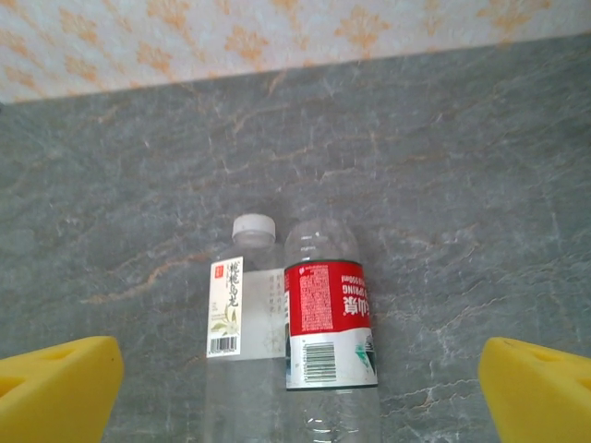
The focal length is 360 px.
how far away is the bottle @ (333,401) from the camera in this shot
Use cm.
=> 23.7 centimeters
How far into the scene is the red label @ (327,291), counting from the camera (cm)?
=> 26.8 centimeters
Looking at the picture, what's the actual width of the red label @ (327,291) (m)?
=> 0.059 meters
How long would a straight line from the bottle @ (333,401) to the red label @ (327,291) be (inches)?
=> 2.9 inches
